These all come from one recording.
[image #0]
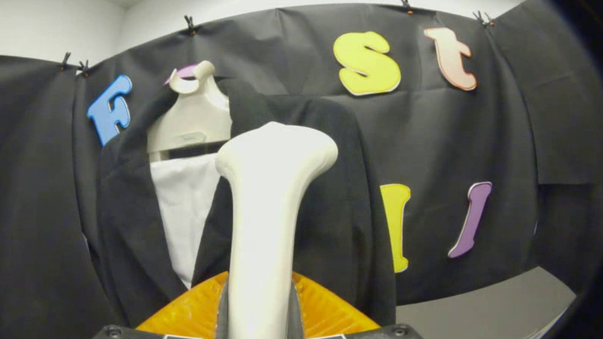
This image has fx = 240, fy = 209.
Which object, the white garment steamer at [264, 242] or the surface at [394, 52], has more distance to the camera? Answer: The surface at [394, 52], by depth.
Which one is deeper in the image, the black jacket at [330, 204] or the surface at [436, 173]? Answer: My answer is the surface at [436, 173].
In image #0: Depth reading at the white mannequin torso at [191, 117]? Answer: 0.287 m.
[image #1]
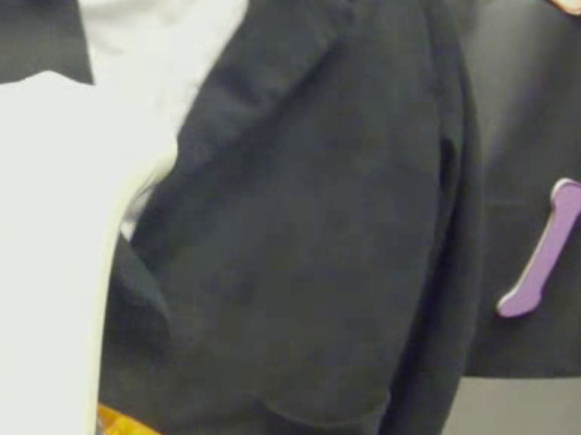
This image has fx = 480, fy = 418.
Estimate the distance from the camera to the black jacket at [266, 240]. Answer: Its depth is about 0.280 m.
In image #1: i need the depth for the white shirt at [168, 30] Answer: Estimated at 0.262 m.
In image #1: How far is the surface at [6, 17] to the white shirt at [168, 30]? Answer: Somewhere around 0.101 m.
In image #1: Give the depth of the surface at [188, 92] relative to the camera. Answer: Maybe 0.268 m.
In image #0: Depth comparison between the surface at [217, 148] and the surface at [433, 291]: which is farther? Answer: It would be the surface at [433, 291].
